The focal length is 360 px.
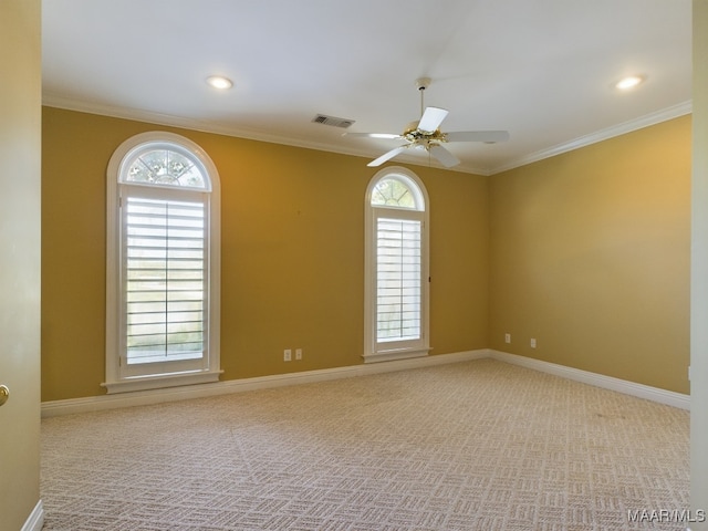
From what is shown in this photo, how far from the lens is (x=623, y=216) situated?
3920 millimetres

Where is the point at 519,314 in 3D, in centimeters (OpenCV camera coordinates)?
(234, 70, 511)

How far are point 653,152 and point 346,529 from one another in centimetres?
436

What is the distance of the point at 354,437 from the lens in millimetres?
2881

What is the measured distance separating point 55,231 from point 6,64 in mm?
2239

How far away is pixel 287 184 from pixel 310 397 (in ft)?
7.94

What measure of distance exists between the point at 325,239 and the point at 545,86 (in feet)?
8.88

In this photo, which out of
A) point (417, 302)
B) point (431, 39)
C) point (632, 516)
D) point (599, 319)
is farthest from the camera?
point (417, 302)

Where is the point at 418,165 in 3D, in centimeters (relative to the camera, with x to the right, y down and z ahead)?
(90, -140, 505)

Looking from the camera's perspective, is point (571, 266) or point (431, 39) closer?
point (431, 39)

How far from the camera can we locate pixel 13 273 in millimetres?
1606

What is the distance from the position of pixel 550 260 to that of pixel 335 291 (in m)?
2.81

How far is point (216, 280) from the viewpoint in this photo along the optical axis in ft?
12.6

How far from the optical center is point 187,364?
146 inches

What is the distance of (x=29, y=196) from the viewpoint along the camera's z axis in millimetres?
1769

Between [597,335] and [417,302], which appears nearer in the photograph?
[597,335]

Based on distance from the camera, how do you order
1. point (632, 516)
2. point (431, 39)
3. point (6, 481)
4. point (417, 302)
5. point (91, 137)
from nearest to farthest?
1. point (6, 481)
2. point (632, 516)
3. point (431, 39)
4. point (91, 137)
5. point (417, 302)

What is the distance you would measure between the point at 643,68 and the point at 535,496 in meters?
3.15

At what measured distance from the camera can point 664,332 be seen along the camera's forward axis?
358 cm

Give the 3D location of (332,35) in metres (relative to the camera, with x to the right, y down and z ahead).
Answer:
(-0.14, -1.52, 2.39)

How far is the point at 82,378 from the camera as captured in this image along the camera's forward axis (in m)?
3.37

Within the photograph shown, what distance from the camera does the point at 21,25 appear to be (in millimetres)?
1639

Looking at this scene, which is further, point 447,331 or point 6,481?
point 447,331
